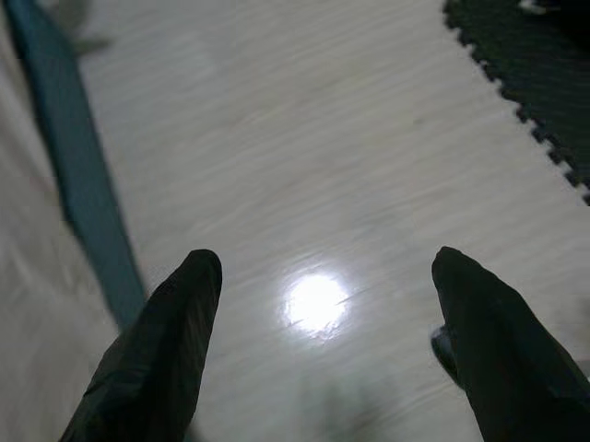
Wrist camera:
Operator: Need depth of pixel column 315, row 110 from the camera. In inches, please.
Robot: approximately 31 in
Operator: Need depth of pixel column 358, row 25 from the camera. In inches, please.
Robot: approximately 33 in
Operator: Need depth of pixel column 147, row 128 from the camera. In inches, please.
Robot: approximately 33 in
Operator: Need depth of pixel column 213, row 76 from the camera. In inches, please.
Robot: approximately 33 in
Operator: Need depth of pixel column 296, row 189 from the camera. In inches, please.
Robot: approximately 30 in
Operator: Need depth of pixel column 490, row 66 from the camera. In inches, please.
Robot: approximately 32 in
